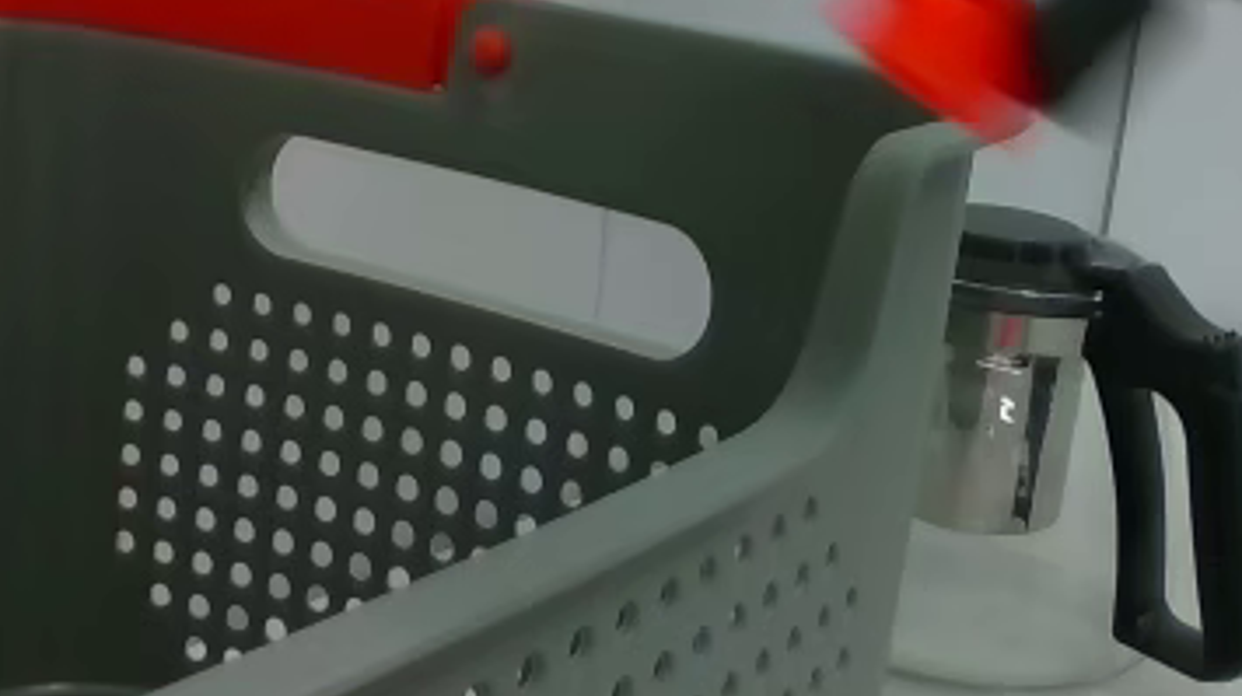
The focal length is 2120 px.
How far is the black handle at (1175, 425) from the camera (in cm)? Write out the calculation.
Real size ≈ 10.9 cm
Opposite edges: (1160, 268), (1201, 679)
Apparent size = √((1201 − 1160)² + (679 − 268)²) = 413 px
Depth = focal length × real size / apparent size = 2120 × 10.9 / 413 = 56.0 cm
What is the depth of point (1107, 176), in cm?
100.9
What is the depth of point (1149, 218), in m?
1.00
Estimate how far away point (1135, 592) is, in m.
0.57
